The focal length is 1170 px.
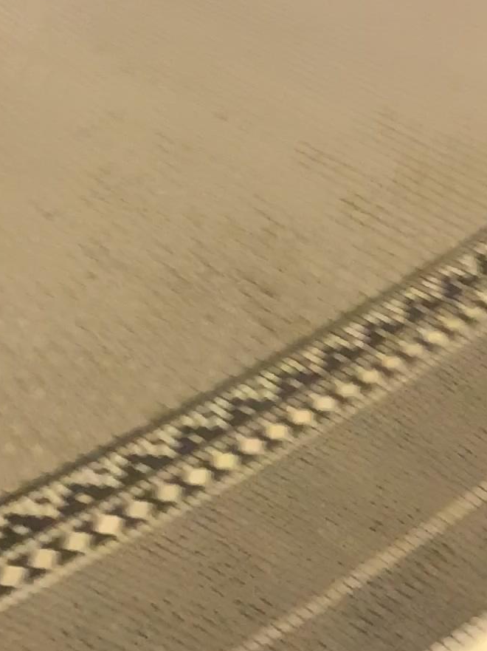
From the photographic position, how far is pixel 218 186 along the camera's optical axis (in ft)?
9.63

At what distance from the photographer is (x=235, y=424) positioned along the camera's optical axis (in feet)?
7.25

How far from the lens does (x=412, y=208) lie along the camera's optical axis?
2813mm

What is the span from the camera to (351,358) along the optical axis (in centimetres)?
236

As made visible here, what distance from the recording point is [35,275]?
264cm

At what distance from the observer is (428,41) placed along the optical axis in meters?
3.62

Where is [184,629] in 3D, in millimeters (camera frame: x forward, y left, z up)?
(1827, 90, -457)

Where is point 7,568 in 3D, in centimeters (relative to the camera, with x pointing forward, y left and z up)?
(193, 38, -39)

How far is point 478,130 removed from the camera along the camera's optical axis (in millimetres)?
3116

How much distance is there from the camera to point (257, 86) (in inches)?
134

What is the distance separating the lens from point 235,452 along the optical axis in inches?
84.6

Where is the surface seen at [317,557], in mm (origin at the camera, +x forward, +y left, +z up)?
(1940, -117, -368)
